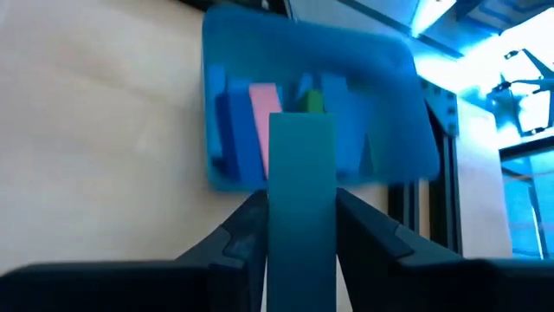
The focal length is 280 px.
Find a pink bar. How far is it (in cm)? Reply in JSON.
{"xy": [264, 96], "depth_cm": 23.0}
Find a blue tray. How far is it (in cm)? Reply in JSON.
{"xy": [266, 48], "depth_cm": 22.9}
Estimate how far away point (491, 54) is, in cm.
212.9
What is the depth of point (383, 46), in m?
0.258
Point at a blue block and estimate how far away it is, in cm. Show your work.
Location: (235, 115)
Opposite edges: (232, 91), (246, 185)
Size in the image = √((246 − 232)² + (185 − 91)²) = 95 px
True size ≈ 7.3 cm
Distance = focal length × true size / size in the image = 280 × 7.3 / 95 = 21.5 cm
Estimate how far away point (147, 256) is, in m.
0.194
